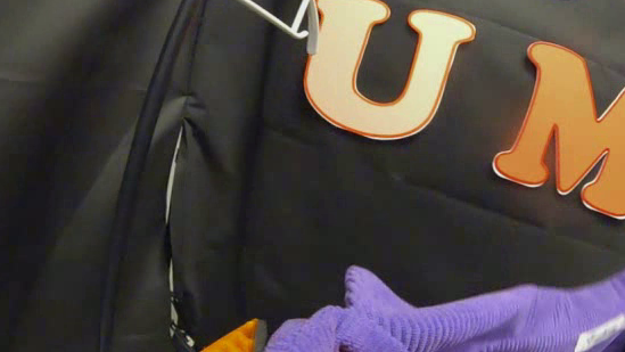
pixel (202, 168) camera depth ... 81.6 centimeters
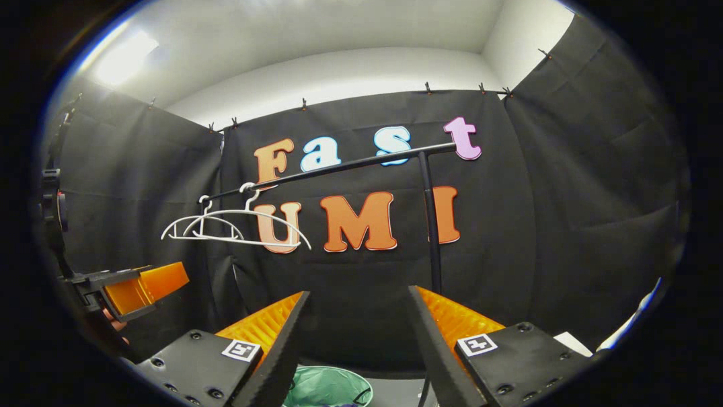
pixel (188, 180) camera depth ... 109.5 centimeters
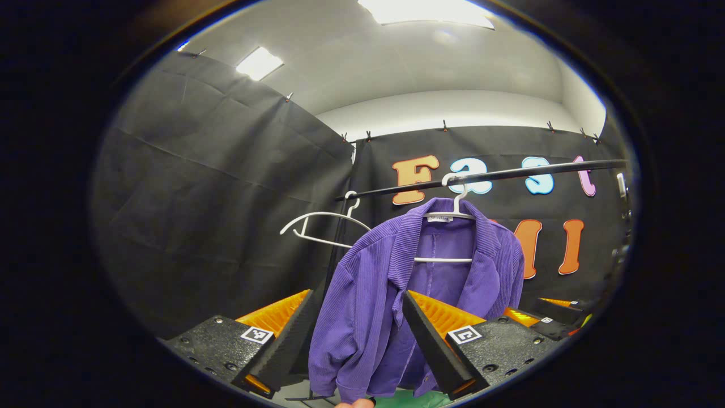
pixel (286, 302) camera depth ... 11.3 centimeters
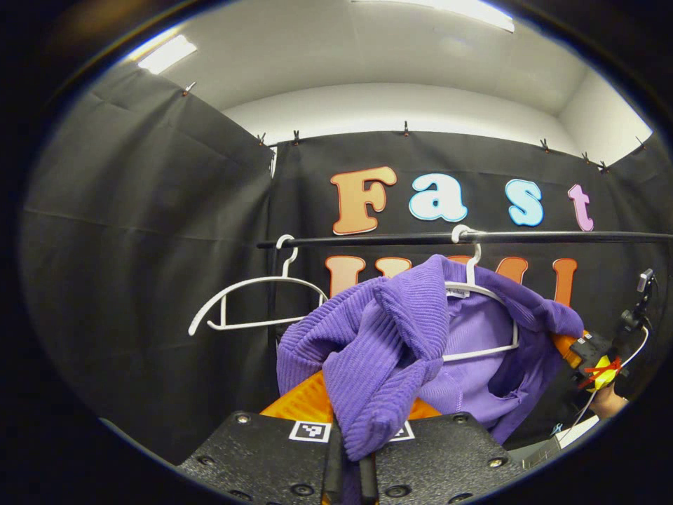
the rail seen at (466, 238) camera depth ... 25.6 centimeters
